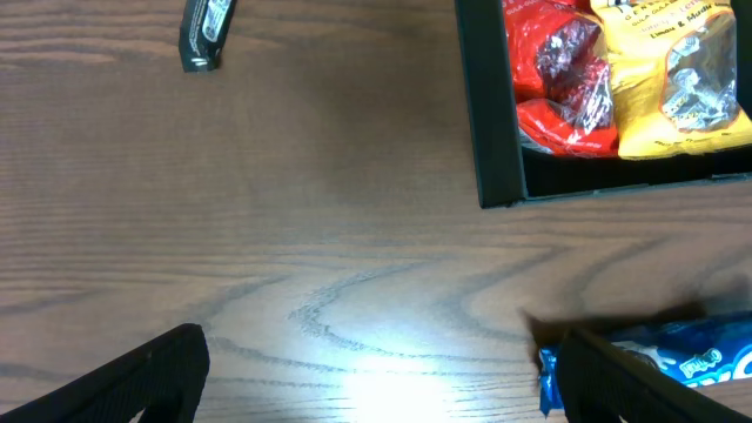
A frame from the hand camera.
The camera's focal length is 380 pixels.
**Question:** What is the distance that the fingertips are from the yellow packet seen at 679,115?
**Answer:** 10.1 inches

**Question:** From the tips of the fingers, how far is it to the Oreo packet seen at 205,27?
**Answer:** 11.1 inches

